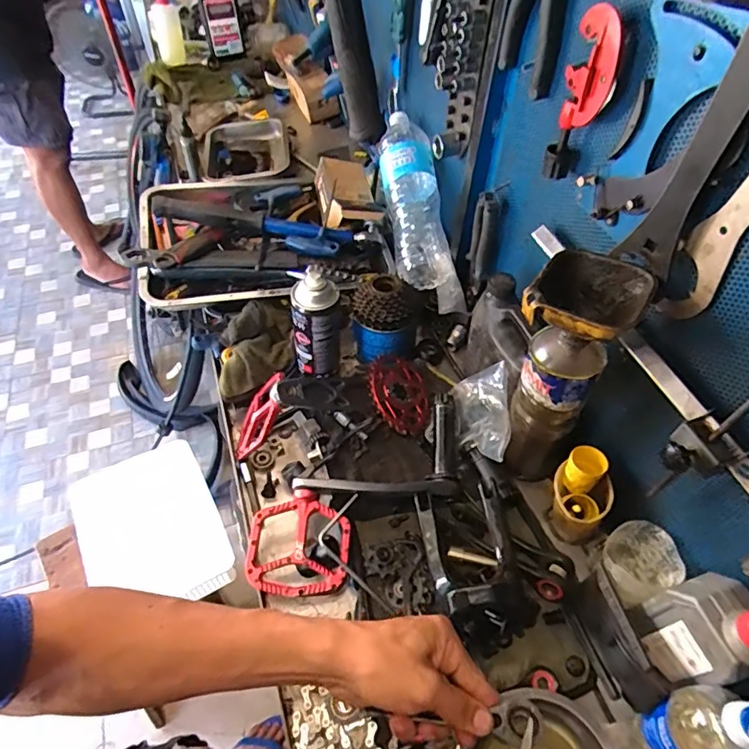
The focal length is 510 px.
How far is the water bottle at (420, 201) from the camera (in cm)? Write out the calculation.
Edge pixels: (396, 111), (429, 290)
True size ≈ 30.1 cm
Size in the image = √((429 - 396)² + (290 - 111)²) = 182 px
Distance = focal length · true size / size in the image = 510 · 30.1 / 182 = 84.3 cm
